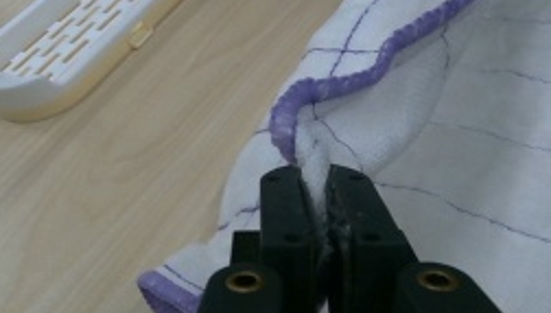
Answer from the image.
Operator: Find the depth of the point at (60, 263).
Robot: approximately 199mm
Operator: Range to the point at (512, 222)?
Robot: approximately 180mm
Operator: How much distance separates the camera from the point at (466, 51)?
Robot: approximately 242mm
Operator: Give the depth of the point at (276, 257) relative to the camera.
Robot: approximately 75mm
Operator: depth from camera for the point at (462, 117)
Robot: approximately 215mm
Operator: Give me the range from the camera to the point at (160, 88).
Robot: approximately 264mm
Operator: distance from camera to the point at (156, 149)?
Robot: approximately 234mm
